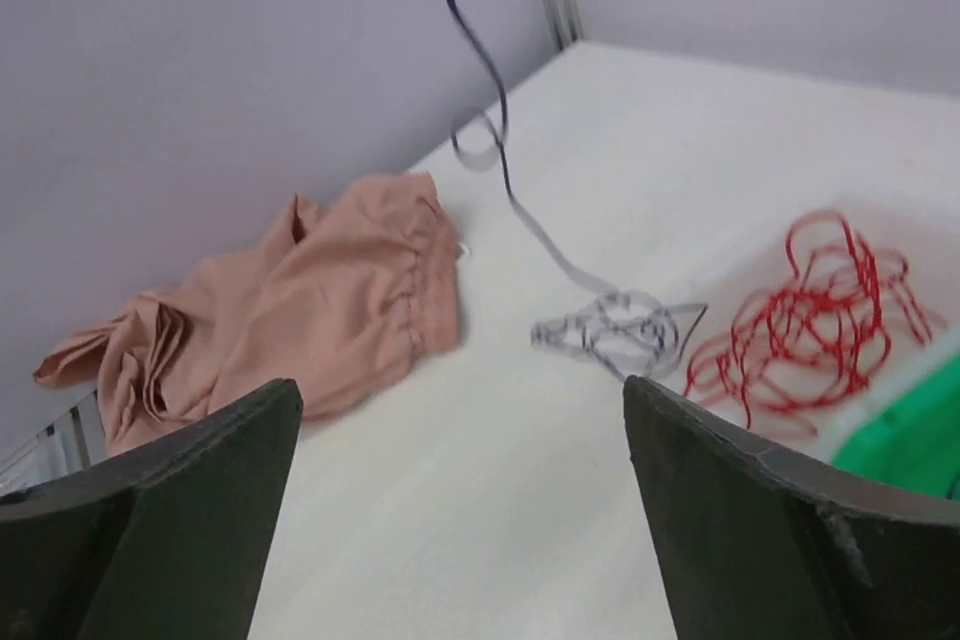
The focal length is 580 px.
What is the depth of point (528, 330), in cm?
47.1
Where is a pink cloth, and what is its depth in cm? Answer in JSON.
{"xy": [319, 307], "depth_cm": 50.0}
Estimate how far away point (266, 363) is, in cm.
50.8
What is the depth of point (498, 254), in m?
0.545
